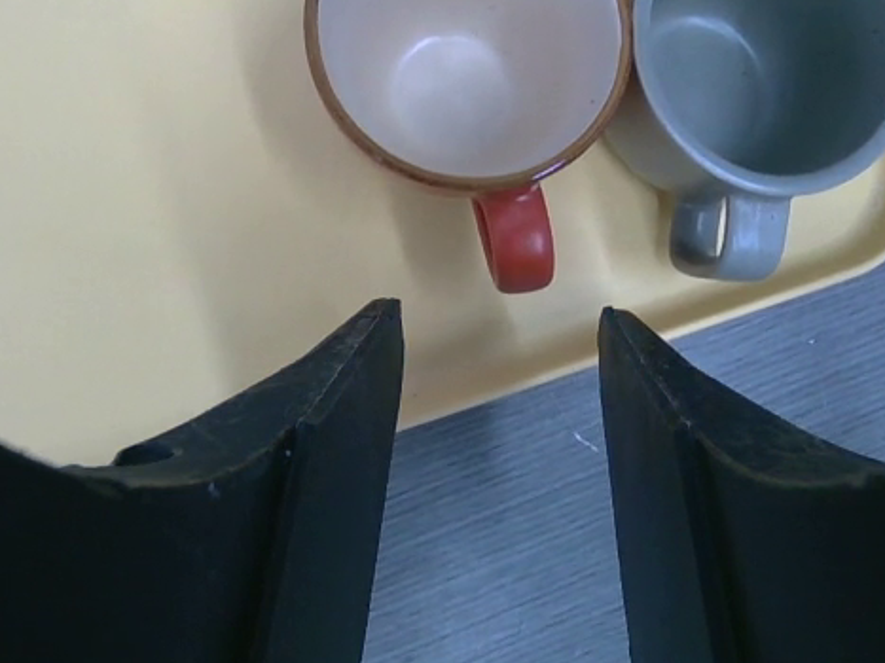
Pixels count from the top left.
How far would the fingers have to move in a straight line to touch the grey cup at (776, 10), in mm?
Roughly 110 millimeters
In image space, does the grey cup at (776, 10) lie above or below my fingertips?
Above
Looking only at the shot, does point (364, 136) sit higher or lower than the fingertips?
Higher
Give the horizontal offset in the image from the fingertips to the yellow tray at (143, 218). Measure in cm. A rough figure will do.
Left: 9 centimeters
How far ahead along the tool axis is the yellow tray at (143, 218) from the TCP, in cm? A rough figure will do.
Roughly 4 centimeters
